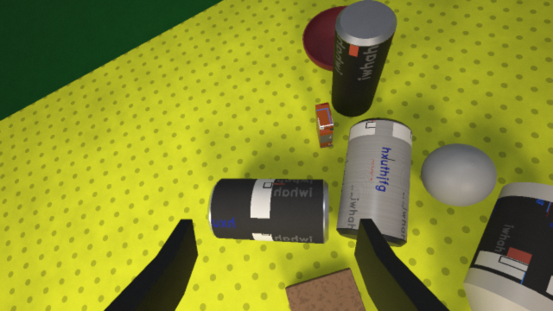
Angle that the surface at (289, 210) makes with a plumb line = 80 degrees
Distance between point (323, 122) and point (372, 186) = 3 in
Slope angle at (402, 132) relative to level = 32 degrees
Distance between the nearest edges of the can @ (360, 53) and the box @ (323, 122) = 1 in
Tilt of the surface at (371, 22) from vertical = 90 degrees
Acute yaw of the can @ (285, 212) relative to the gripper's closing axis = 3 degrees
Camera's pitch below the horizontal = 67 degrees
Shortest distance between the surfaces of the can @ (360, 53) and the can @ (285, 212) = 4 in
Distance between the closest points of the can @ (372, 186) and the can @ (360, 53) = 1 in
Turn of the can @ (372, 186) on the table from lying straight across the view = 78 degrees
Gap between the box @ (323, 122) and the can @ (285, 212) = 2 in
